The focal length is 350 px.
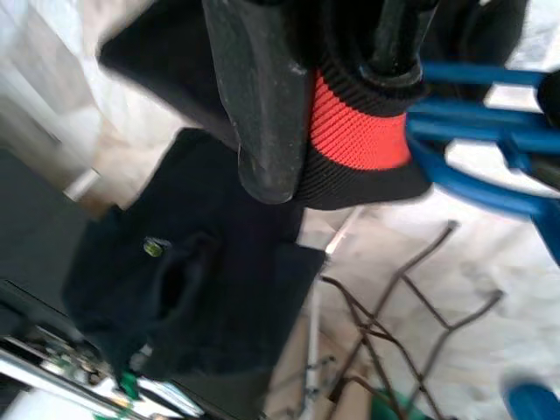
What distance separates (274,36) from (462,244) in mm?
1208

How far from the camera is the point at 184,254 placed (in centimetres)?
54.5

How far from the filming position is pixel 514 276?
1.162 meters

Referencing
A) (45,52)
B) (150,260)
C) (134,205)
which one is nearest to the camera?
(150,260)

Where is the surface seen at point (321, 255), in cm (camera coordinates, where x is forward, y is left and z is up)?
(61.5, -7.2, -7.0)

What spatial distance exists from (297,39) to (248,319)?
1.651 feet

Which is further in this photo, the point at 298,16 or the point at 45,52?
the point at 45,52

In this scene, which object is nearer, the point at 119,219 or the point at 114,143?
the point at 119,219

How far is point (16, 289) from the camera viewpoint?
3.098ft

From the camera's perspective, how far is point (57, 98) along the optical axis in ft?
3.712

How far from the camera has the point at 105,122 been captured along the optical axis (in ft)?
3.773

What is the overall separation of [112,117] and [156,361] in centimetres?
91.6

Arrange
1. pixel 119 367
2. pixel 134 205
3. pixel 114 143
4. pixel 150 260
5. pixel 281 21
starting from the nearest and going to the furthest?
pixel 281 21
pixel 119 367
pixel 150 260
pixel 134 205
pixel 114 143

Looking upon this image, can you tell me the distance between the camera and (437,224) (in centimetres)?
108.6

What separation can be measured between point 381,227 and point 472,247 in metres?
0.294

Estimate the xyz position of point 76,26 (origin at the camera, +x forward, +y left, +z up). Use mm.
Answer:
(957, 561, 520)

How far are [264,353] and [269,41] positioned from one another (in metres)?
0.505

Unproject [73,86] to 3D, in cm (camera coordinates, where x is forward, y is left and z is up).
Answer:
(108.4, 64.6, 40.4)

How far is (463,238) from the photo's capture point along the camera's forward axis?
110.1cm

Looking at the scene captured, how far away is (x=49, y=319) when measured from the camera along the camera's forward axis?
1021 millimetres

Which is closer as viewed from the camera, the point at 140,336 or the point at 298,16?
the point at 298,16

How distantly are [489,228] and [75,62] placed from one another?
4.358 ft

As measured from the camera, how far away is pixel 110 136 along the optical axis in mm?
1184
